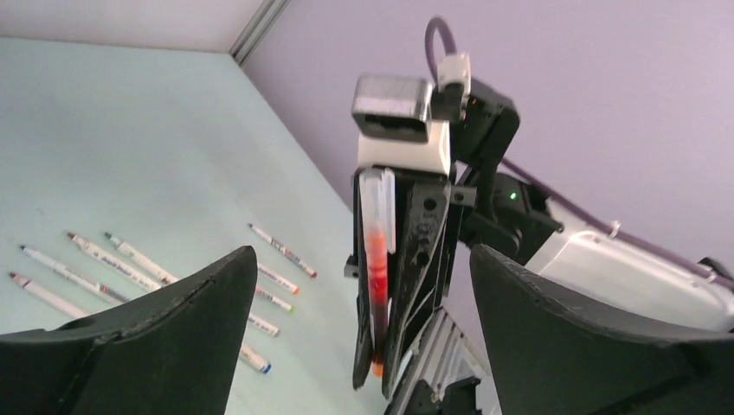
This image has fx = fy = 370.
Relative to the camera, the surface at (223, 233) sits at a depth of 527 mm.
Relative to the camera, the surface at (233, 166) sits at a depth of 615 mm.
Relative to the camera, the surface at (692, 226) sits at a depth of 610 mm.
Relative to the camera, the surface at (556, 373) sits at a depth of 82 mm.
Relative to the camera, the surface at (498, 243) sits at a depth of 298 mm.
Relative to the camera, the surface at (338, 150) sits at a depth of 817 mm.
